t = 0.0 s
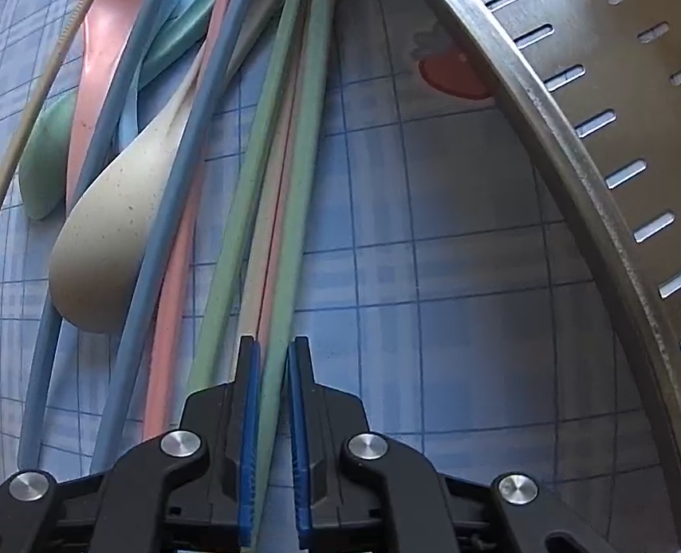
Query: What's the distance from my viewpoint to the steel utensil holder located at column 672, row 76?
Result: 109 mm
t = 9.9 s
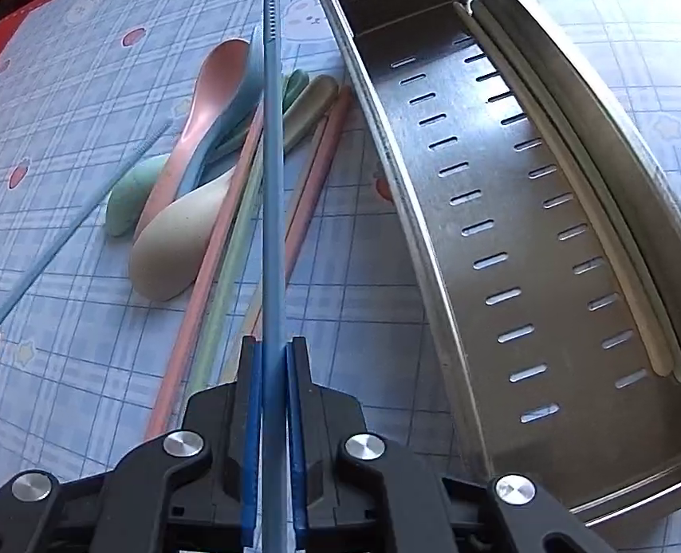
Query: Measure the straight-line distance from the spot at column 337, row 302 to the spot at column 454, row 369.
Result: 75 mm
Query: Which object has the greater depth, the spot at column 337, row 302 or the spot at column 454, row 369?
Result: the spot at column 337, row 302
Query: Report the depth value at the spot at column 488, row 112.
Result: 216 mm
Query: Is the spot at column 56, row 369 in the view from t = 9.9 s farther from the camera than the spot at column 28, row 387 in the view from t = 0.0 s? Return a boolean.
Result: true
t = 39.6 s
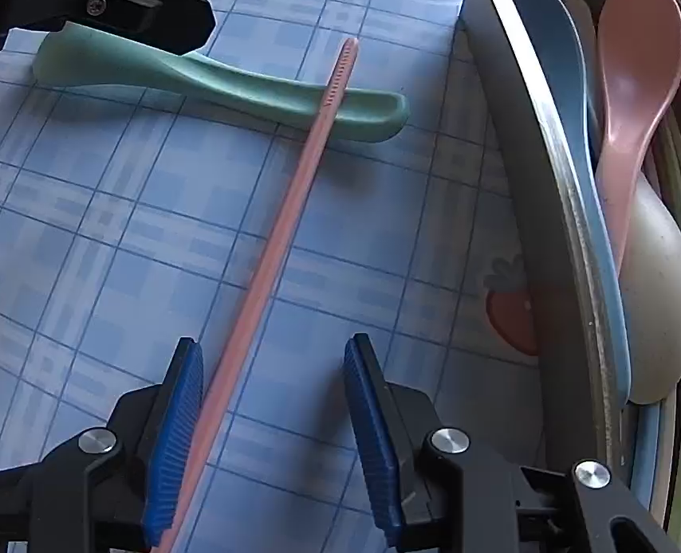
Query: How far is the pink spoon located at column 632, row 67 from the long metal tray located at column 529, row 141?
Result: 68 mm
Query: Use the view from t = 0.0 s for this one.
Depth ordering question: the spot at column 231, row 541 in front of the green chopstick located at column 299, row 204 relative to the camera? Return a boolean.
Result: true
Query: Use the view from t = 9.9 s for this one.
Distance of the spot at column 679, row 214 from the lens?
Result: 132 mm
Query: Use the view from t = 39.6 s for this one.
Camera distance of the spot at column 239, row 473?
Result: 122 mm
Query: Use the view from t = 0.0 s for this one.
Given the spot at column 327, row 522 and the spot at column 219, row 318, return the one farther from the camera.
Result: the spot at column 219, row 318
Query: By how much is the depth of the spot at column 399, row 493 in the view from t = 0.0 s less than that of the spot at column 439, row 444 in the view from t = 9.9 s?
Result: 96 mm
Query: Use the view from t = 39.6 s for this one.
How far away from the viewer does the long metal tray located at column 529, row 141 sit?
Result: 119 mm
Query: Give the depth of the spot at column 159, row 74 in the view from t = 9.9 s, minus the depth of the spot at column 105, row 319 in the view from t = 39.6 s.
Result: 190 mm
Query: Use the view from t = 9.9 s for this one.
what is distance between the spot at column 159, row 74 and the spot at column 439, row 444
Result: 308 mm
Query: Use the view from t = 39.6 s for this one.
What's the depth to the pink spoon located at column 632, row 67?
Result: 138 mm
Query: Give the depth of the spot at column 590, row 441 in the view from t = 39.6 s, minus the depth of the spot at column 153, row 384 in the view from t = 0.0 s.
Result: -41 mm
